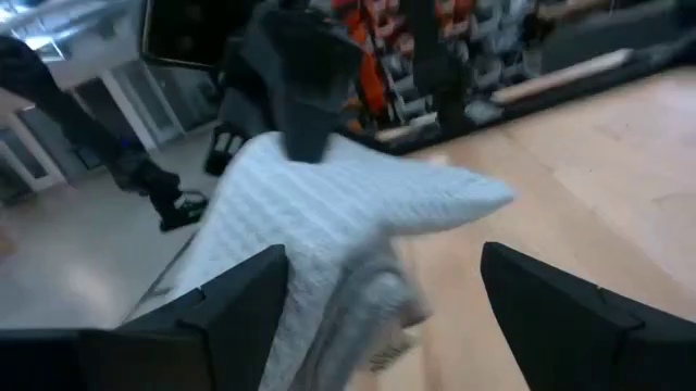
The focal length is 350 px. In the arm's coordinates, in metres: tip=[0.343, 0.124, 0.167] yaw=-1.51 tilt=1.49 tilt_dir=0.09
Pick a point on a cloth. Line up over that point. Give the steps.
Cloth: at (330, 207)
Spot straight below the gripper: (396, 287)
Offset right in the picture ≈ -0.015 m
Offset up in the picture ≈ 0.022 m
Picture right, in the arm's axes = (cos(yaw), sin(yaw)) = (cos(-1.51), sin(-1.51)) = (0.061, -0.998)
Picture up, in the arm's axes = (-sin(yaw), cos(yaw)) = (0.998, 0.061)
Move = offset right × picture right + offset up × picture up = -0.015 × (0.061, -0.998) + 0.022 × (0.998, 0.061) = (0.021, 0.016) m
Goal = tip + move = (0.343, 0.124) + (0.021, 0.016) = (0.364, 0.140) m
Length of the move = √(0.021² + 0.016²) = 0.026 m
Lined up to begin with (within 0.02 m)? 0.026 ≥ 0.02, so no
